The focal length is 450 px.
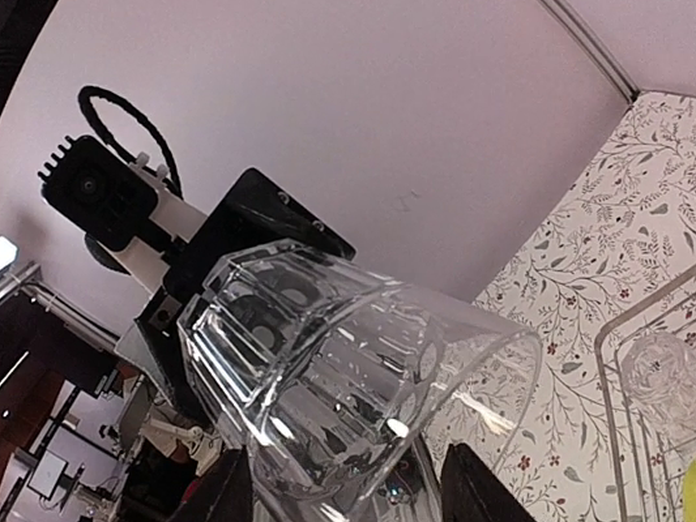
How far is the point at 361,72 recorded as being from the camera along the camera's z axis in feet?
2.222

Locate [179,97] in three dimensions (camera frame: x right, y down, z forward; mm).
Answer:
(-278, -268, 664)

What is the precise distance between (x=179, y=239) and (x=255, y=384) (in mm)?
136

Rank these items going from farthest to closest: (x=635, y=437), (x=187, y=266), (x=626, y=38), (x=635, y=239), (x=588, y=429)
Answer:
(x=626, y=38) → (x=635, y=239) → (x=588, y=429) → (x=635, y=437) → (x=187, y=266)

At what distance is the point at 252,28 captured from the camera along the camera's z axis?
633 mm

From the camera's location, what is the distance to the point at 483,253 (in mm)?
818

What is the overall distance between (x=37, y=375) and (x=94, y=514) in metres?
2.041

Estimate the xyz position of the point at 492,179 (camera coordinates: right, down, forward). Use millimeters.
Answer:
(261, -145, 765)

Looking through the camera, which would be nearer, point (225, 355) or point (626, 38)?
point (225, 355)

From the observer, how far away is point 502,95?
0.709 metres

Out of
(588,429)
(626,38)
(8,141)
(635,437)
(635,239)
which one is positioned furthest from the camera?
(8,141)

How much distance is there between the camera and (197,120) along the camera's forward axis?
683 millimetres

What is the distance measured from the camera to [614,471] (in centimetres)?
38.0

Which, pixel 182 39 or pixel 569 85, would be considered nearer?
pixel 182 39

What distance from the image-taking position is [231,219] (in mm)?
201

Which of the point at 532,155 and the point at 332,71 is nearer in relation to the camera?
the point at 332,71

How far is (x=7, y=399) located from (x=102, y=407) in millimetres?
1209

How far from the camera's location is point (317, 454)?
0.087m

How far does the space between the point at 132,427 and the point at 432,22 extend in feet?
3.691

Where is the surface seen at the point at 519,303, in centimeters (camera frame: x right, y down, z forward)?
(27.6, 7.0, 68.2)

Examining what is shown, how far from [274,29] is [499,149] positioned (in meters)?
0.436

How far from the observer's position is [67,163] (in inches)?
6.49

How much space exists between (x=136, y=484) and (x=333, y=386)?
3.780 meters
